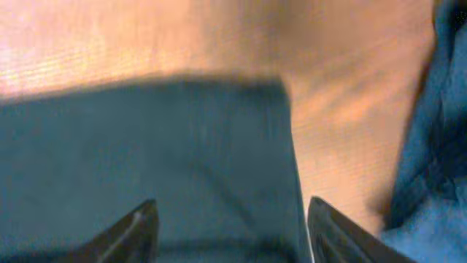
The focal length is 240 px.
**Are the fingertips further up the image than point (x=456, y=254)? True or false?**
True.

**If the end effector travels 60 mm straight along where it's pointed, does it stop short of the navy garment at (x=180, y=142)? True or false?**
True.

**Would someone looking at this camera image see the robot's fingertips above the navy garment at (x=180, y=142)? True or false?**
False.

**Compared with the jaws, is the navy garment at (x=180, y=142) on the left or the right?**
Left.

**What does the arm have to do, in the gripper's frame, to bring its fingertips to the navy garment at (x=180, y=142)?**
Left 48 mm, down 31 mm, forward 124 mm.

